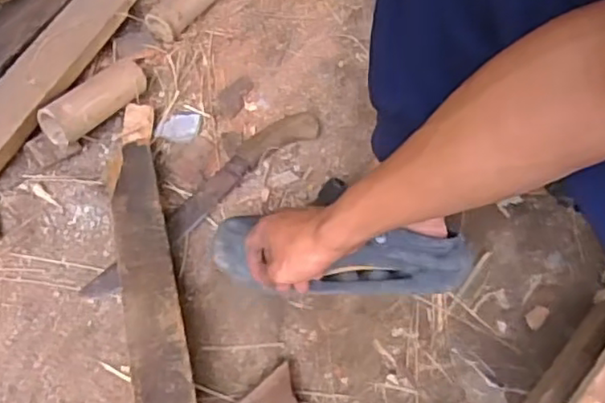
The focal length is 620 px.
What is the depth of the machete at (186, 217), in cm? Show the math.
Opposite edges: (85, 297), (313, 113)
Actual size ≈ 35.8 cm
Size in pixels = √((313 - 85)² + (297 - 113)²) = 293 px
Distance = focal length · actual size / size in pixels = 620 · 35.8 / 293 = 75.8 cm
